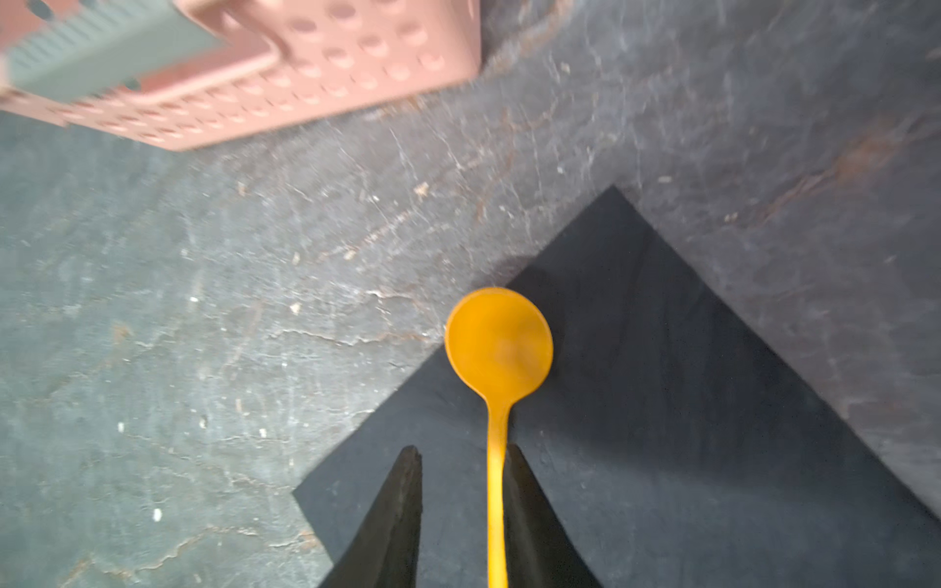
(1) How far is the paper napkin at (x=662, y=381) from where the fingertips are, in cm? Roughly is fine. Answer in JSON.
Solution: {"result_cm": 8}
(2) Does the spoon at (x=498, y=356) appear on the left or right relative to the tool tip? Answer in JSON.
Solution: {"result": "right"}
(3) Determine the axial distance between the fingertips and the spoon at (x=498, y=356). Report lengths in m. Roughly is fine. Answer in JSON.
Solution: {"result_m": 0.04}
